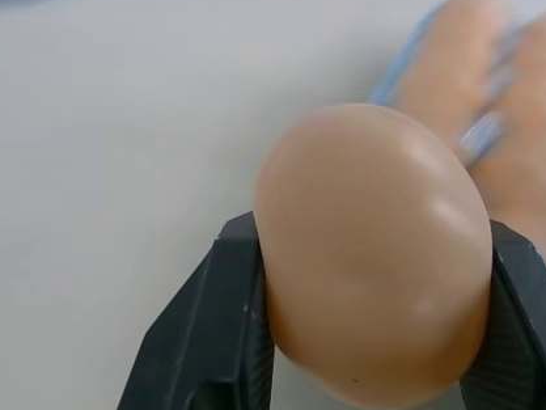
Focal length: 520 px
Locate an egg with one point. [369, 244]
